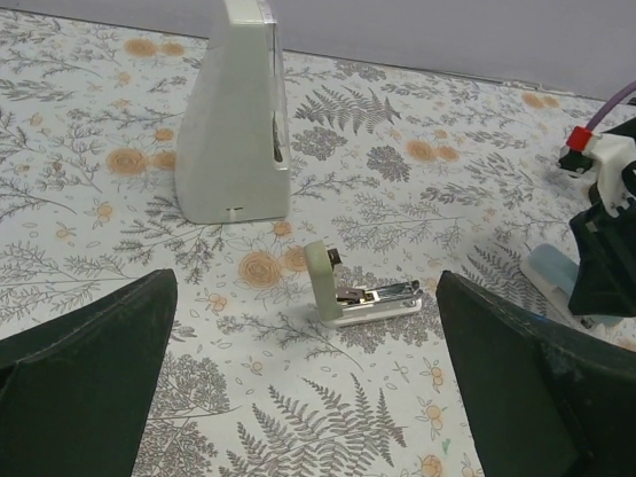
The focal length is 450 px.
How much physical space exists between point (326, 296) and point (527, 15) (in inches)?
23.84

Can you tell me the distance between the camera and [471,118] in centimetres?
66.3

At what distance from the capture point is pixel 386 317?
16.70 inches

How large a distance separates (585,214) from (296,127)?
32.8 cm

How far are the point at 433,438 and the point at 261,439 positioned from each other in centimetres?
14.3

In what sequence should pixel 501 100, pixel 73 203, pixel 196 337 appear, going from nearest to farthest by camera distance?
1. pixel 196 337
2. pixel 73 203
3. pixel 501 100

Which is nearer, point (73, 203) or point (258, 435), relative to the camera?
point (258, 435)

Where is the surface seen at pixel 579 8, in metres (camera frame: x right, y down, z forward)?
(0.404, -0.356, 0.684)

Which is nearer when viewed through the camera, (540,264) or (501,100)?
(540,264)

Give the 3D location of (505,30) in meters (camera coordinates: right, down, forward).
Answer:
(0.297, -0.328, 0.699)

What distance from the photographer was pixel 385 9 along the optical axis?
2.117ft

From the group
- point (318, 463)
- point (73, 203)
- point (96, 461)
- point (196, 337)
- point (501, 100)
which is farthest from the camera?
point (501, 100)

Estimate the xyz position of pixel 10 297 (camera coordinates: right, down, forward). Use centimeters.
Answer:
(-24.5, 4.7, 35.3)

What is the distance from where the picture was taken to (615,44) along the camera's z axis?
2.452ft

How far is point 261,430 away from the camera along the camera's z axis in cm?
34.5

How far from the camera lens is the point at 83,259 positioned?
0.386m

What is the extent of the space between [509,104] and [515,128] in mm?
59

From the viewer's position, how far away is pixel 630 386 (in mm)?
62

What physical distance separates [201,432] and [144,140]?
30.7cm

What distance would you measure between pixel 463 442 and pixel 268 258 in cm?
23.4

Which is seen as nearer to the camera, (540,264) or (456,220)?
(540,264)

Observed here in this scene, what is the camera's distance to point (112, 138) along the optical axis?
47.2 cm

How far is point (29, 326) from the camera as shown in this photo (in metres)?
0.344
